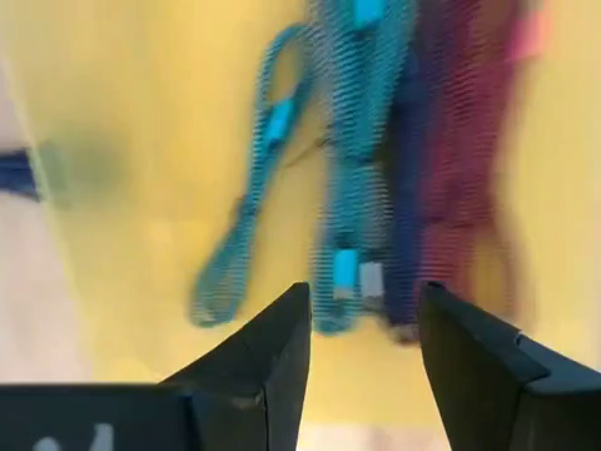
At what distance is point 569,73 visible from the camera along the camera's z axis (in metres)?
0.15

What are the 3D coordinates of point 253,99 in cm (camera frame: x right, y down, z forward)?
(-2.0, -5.5, 17.8)

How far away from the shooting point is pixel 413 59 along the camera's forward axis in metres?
0.15

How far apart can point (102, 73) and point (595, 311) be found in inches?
9.79

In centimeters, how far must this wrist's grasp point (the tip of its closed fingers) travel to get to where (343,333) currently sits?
9.8

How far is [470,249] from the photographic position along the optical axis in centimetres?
17.0

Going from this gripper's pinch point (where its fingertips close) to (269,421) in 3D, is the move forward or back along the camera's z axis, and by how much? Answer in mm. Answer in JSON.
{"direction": "back", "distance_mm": 49}

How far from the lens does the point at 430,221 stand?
0.17m

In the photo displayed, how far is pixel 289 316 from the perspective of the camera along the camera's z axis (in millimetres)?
81

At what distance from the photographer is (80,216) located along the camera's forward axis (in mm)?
216

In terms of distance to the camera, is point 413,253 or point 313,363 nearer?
point 413,253

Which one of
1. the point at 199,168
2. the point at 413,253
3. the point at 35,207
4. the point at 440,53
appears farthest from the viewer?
the point at 35,207

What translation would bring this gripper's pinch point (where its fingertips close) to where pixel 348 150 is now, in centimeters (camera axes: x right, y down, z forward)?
(0.1, -5.0, 5.7)

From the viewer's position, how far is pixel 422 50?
0.15 meters

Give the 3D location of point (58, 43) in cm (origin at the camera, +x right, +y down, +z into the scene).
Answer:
(-10.9, -8.3, 19.1)

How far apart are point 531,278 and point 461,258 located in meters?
0.04

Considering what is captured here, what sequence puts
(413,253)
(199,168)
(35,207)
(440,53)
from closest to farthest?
(440,53), (413,253), (199,168), (35,207)

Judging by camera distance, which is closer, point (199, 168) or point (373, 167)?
point (373, 167)

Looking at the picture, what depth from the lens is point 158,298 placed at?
222 mm

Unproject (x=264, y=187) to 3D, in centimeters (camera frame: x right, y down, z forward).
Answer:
(-1.6, -1.7, 18.8)

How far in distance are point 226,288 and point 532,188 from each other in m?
0.15

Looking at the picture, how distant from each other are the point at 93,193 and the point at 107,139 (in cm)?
2.9

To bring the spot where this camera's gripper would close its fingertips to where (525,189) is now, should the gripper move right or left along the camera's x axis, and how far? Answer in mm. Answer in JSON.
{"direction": "right", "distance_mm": 76}

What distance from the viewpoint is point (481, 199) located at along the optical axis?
6.41 inches

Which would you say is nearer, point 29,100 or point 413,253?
point 413,253

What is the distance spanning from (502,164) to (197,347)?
0.591 ft
